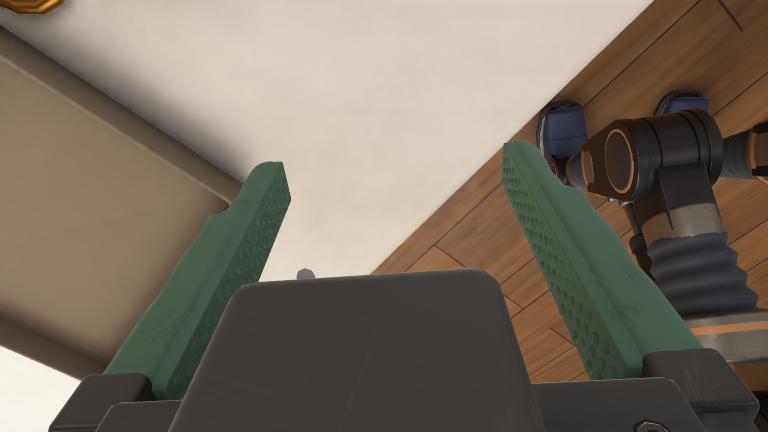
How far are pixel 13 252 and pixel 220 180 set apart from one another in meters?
0.17

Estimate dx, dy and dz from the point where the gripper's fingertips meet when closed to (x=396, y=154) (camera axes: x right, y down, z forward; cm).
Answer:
(0.4, -2.0, 10.0)

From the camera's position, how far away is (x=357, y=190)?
281mm

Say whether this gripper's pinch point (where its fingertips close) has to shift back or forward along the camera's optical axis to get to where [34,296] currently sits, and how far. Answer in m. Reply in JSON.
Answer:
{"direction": "forward", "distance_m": 0.162}

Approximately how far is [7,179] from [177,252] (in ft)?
0.36

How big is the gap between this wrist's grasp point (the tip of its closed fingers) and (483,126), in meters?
0.11

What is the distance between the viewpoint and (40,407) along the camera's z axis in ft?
1.31

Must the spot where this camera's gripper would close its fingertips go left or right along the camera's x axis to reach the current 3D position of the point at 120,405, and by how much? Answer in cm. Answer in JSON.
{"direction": "left", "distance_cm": 4.2}

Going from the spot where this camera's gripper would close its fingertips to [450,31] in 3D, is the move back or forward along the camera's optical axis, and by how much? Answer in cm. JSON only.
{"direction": "forward", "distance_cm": 6.3}

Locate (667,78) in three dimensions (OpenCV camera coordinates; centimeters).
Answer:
(61.4, -29.8, 96.2)

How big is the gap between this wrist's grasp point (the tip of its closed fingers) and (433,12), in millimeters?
107

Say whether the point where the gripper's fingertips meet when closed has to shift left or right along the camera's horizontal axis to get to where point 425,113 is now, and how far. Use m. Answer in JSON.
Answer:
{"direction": "right", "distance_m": 0.020}

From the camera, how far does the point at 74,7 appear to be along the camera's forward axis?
0.750 ft

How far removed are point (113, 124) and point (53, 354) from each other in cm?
22.0

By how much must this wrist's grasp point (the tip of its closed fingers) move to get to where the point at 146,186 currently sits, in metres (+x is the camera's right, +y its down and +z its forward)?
(-0.153, -0.002, 0.112)

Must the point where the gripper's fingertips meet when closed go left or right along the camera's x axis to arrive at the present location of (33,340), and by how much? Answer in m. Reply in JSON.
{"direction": "left", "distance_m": 0.273}

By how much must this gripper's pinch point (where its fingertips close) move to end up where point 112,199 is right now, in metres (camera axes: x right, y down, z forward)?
(-0.177, 0.006, 0.117)

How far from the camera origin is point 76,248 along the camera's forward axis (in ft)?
1.00

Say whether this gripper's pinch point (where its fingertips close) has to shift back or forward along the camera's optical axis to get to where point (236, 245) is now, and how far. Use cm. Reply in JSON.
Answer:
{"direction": "back", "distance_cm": 4.9}

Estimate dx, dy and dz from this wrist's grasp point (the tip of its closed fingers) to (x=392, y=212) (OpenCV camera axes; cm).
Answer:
(0.2, 1.4, 12.1)
